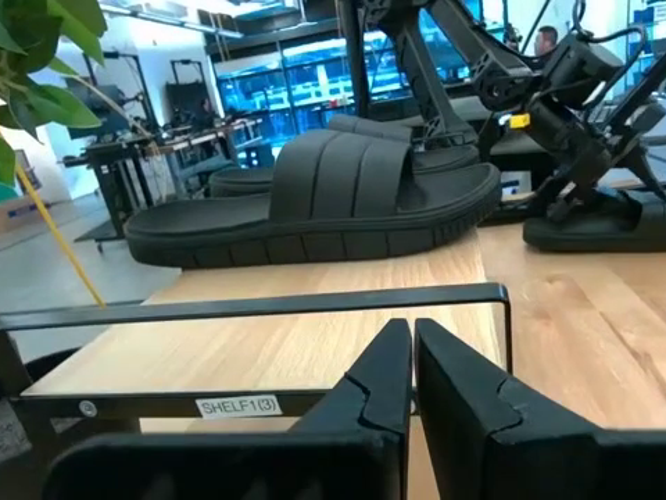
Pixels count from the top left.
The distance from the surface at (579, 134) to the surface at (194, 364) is 532 mm.
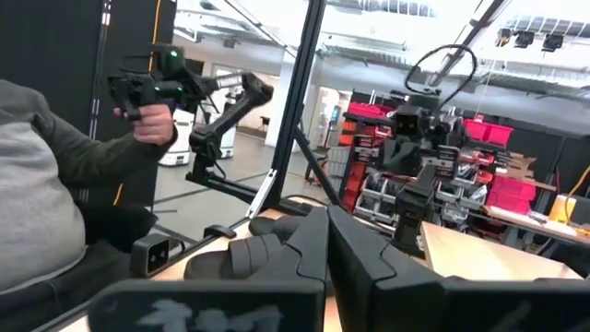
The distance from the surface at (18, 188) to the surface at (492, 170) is 2284 mm.
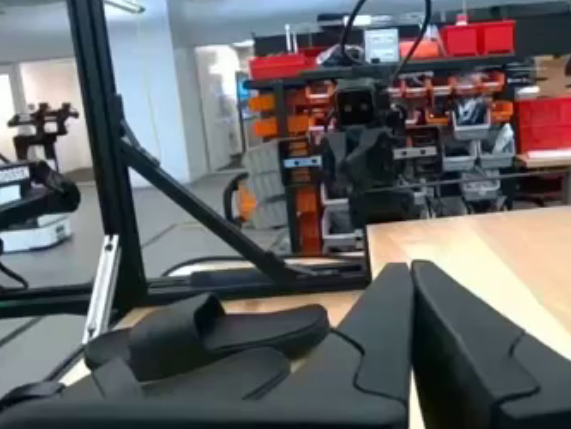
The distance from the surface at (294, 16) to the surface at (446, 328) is 4521 mm.
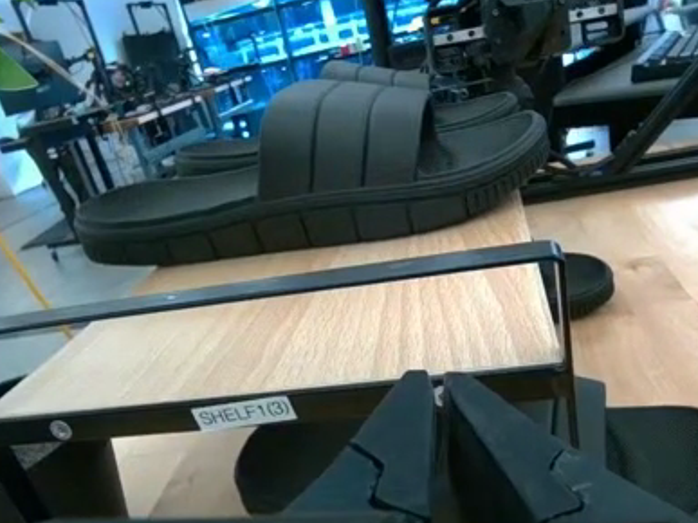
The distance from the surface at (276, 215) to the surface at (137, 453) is 254 mm.
